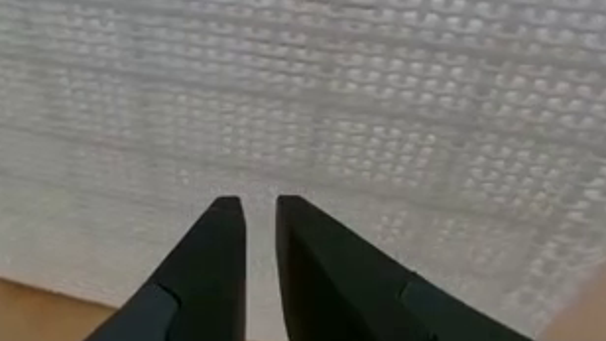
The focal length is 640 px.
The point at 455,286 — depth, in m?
0.196 m
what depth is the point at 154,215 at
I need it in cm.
19.4 cm
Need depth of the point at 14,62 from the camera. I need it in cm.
15.4 cm
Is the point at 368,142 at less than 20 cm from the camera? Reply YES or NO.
YES
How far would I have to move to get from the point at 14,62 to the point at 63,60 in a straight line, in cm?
1.5 cm
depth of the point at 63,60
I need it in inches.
5.9 in
